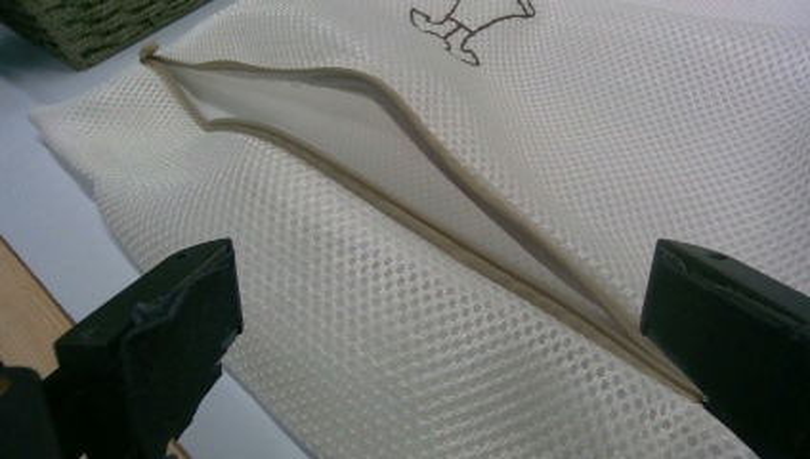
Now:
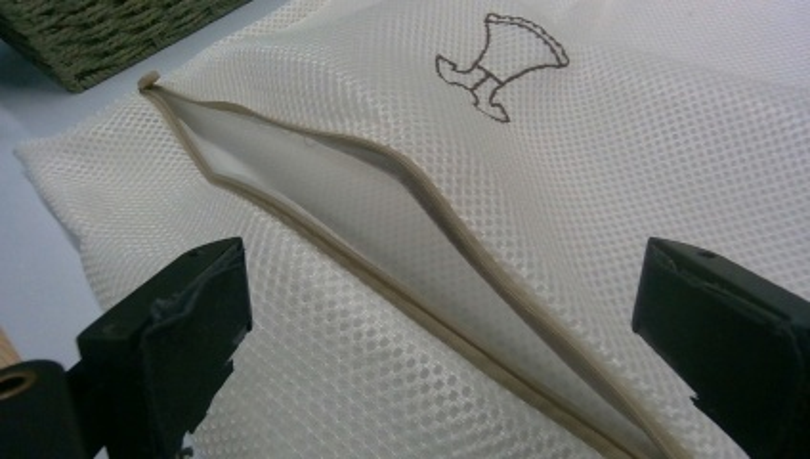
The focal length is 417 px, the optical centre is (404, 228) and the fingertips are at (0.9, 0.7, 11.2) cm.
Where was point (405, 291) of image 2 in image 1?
[398, 201]
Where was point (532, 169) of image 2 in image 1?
[501, 103]
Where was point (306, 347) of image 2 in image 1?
[319, 256]
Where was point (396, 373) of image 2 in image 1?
[399, 275]
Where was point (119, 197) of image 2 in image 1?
[127, 150]
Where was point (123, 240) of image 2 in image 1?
[132, 178]
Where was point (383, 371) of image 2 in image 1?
[387, 274]
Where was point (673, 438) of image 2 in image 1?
[631, 312]
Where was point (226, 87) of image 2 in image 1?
[220, 48]
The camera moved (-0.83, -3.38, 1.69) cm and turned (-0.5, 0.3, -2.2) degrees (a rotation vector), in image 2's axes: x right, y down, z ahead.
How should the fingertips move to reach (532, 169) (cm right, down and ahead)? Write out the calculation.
Match in image 1: (501, 103)
Lens distortion: small
Without the rotation = (501, 103) rotated by (0.5, -0.3, 2.2) degrees = (504, 103)
Shift in y = 103 - 169 = -66 px
Pixels from centre = 103 - 228 = -125 px
Depth = (focal length * move down - pixels from centre * move ahead) / shift = (417 * (-3.38) - (-125) * 1.69) / (-66) = (-1409.46 - (-211.25)) / (-66) = -1198.21 / (-66) = 18.2 cm
Right of the camera = (x - centre x) * depth / focal length = (532 - 404) * 18.2 / 417 = 5.6 cm
Down from the camera = (y - centre y) * depth / focal length = (169 - 228) * 18.2 / 417 = -2.6 cm
From the fingertips = (right, down, depth) - fingertips = (5.6, -2.6, 18.2) - (0.9, 0.7, 11.2) = (4.7, -3.3, 7.0) cm
Would closing now pinch that exact spot? no
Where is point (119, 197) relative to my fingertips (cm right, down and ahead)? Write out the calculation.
Match in image 1: (127, 150)
Lens distortion: small
Without the rotation = (127, 150) rotated by (0.5, -0.3, 2.2) degrees = (127, 135)
Shift in y = 135 - 197 = -62 px
Pixels from centre = 135 - 228 = -93 px
Depth = (focal length * move down - pixels from centre * move ahead) / shift = (417 * (-3.38) - (-93) * 1.69) / (-62) = (-1409.46 - (-157.17)) / (-62) = -1252.29 / (-62) = 20.2 cm
Right of the camera = (x - centre x) * depth / focal length = (119 - 404) * 20.2 / 417 = -13.8 cm
Down from the camera = (y - centre y) * depth / focal length = (197 - 228) * 20.2 / 417 = -1.5 cm
From the fingertips = (right, down, depth) - fingertips = (-13.8, -1.5, 20.2) - (0.9, 0.7, 11.2) = (-14.7, -2.2, 9.0) cm
Would closing now pinch that exact spot? no
